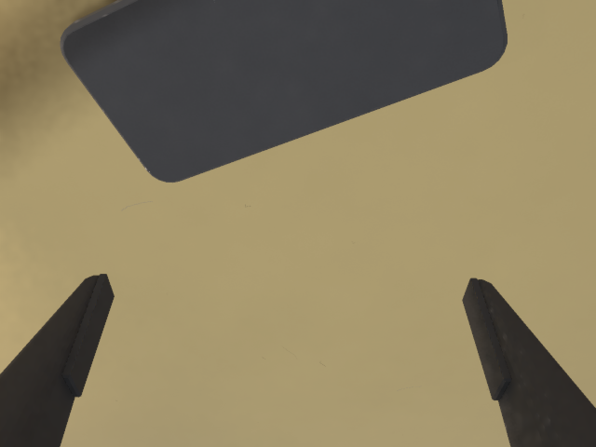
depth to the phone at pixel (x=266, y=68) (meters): 0.20
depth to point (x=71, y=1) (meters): 0.19
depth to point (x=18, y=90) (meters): 0.22
